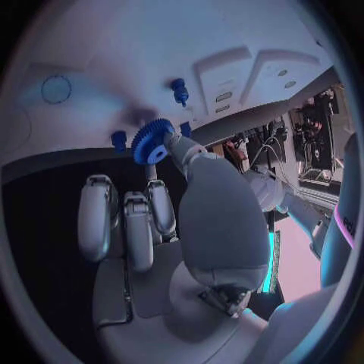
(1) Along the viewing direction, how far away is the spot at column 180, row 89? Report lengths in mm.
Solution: Roughly 80 millimetres
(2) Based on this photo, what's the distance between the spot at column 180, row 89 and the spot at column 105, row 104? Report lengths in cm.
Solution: Roughly 6.9 centimetres
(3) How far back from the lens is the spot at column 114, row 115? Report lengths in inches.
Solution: Roughly 3.5 inches
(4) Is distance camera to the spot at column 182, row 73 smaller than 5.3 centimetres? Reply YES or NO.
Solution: NO
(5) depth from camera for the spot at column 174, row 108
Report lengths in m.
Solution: Roughly 0.125 metres
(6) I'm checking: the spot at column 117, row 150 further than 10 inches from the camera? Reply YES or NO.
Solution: NO
